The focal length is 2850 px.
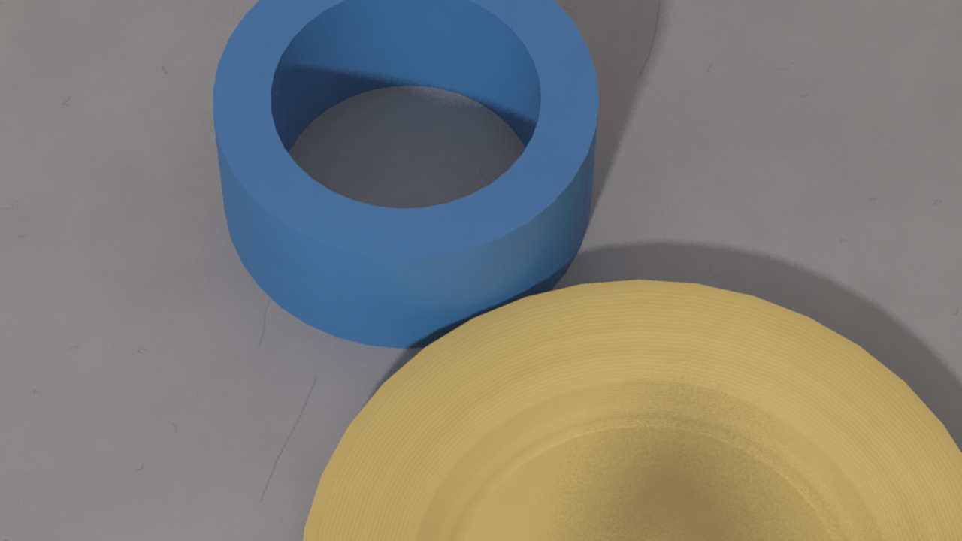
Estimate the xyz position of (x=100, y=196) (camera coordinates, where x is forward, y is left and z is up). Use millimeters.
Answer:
(840, 112, 22)

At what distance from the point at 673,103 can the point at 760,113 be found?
0.026 metres

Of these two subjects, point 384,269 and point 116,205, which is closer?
point 384,269

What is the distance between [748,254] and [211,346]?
0.158 m

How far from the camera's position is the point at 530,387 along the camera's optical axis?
79.4cm

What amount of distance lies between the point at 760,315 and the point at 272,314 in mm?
139

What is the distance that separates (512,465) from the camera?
31.03 inches

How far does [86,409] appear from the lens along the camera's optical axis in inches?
31.56

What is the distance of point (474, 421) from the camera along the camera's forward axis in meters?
0.789

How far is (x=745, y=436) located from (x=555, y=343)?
0.193ft

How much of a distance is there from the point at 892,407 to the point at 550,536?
10.1 centimetres

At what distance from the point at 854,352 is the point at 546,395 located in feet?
0.285

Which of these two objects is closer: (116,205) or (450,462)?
(450,462)

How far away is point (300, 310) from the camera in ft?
2.668

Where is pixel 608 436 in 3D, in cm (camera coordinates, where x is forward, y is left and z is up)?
(79.4, -3.5, -4.6)

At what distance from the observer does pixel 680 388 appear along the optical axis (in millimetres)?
797

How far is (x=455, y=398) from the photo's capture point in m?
0.790

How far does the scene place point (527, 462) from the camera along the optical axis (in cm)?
78.9

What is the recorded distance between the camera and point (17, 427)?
798 mm

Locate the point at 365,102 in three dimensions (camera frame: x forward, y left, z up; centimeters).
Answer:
(85.9, 3.5, 5.1)
